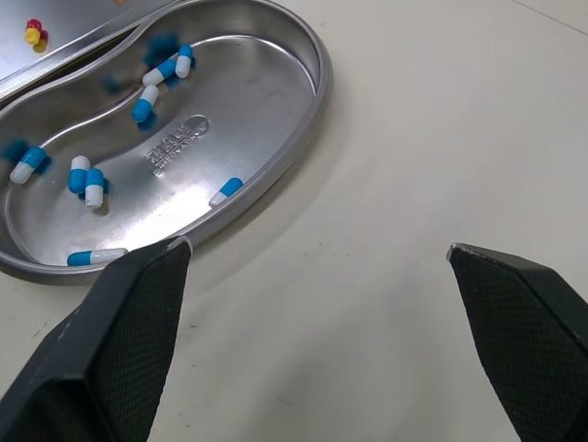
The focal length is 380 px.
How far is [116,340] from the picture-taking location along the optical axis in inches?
2.36

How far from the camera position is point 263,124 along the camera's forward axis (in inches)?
7.48

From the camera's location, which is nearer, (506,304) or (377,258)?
(506,304)

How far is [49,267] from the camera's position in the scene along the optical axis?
13.4 centimetres

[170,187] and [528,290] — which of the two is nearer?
[528,290]

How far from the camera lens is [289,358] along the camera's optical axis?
136 mm

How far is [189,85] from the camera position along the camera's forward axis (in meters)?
0.204

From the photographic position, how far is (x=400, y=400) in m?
0.127

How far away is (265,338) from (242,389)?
0.019 meters

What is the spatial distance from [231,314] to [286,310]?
0.84 inches

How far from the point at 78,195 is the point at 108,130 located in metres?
0.039

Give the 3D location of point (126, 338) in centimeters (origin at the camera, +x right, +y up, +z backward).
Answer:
(-2.8, -2.0, -6.3)

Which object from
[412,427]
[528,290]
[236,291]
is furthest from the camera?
[236,291]

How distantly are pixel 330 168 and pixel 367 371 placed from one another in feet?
0.291

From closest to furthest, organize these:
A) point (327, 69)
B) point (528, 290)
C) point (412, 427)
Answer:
point (528, 290), point (412, 427), point (327, 69)

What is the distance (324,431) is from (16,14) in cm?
30.0

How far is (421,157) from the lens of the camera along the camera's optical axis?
0.575 feet

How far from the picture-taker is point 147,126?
19.2cm

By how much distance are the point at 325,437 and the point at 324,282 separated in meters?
0.054

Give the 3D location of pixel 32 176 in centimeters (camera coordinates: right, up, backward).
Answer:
(-12.5, 2.1, -17.9)

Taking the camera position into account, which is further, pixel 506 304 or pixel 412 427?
pixel 412 427

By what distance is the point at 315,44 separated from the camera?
183 mm

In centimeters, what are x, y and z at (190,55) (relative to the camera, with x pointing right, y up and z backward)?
(-5.7, 9.1, -20.8)
